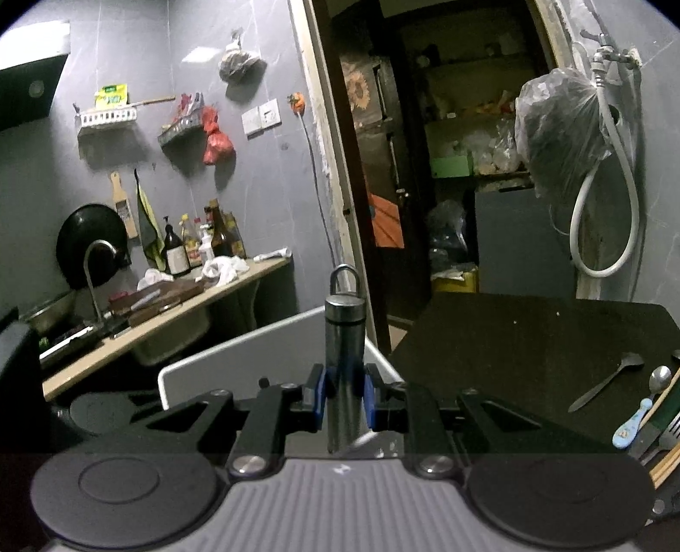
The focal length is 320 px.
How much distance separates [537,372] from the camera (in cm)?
33.8

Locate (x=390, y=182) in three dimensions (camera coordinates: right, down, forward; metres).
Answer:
(0.278, -0.525, 1.726)

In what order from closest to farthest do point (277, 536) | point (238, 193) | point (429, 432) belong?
point (277, 536) < point (429, 432) < point (238, 193)

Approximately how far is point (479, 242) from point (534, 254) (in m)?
0.229

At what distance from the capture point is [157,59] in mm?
1105

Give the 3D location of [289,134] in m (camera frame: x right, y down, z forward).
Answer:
(-0.173, -0.481, 1.000)

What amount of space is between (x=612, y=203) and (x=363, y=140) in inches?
57.11

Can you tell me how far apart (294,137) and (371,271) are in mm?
544

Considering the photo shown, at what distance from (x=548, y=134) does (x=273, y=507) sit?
26.74 inches

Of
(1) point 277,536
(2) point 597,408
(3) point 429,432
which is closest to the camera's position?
(1) point 277,536

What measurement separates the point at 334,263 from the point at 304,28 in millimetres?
840

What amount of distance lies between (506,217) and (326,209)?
666mm

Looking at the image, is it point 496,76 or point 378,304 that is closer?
point 378,304

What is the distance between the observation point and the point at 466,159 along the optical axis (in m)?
1.800

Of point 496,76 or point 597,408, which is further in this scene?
point 496,76

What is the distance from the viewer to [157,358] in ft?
2.897

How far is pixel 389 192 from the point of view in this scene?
1.753 metres

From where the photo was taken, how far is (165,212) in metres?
1.277

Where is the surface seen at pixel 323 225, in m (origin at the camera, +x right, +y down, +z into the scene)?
(-0.054, -0.169, 1.056)

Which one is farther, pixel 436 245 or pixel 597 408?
pixel 436 245

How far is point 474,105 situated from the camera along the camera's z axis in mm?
1709

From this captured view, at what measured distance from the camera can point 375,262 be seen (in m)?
1.172

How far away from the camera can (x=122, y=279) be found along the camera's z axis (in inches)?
44.45
